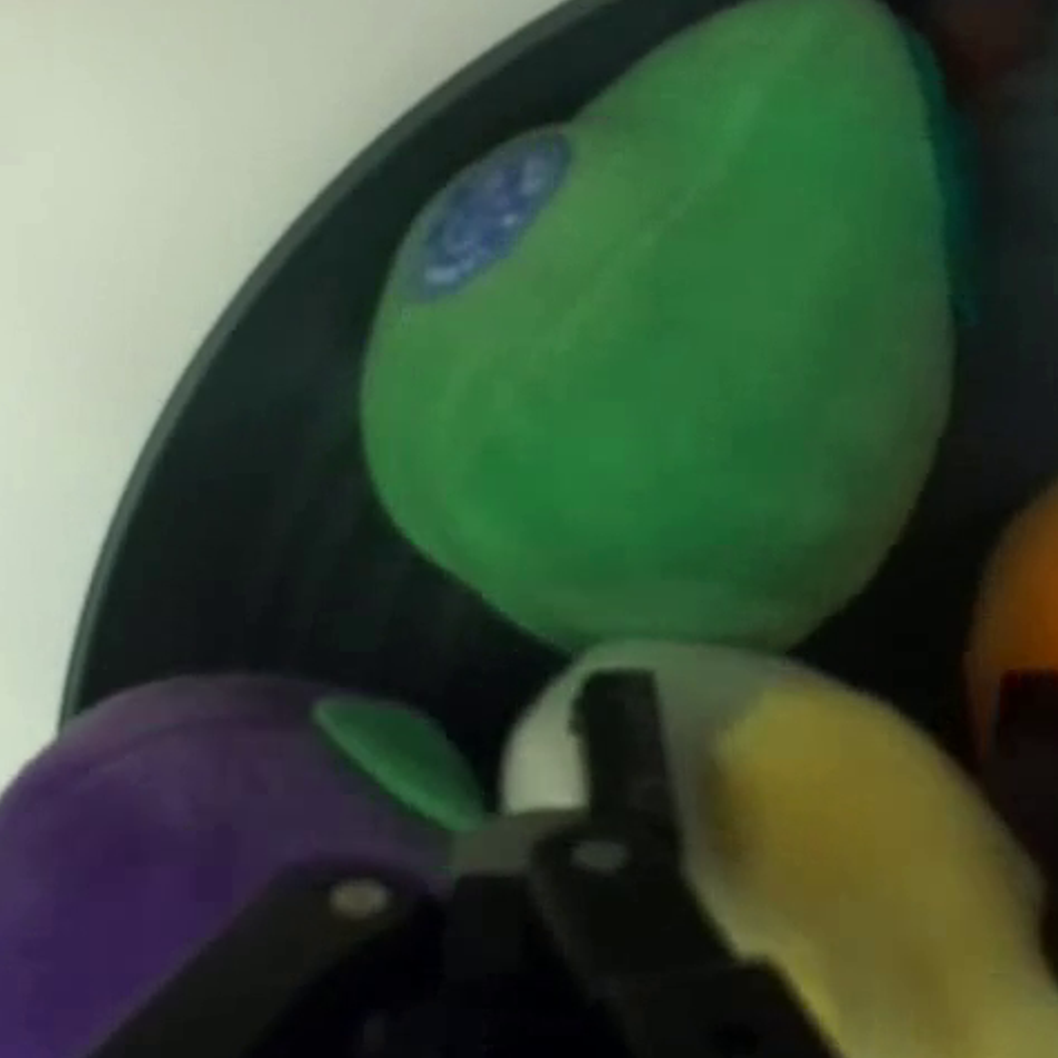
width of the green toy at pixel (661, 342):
6.2 cm
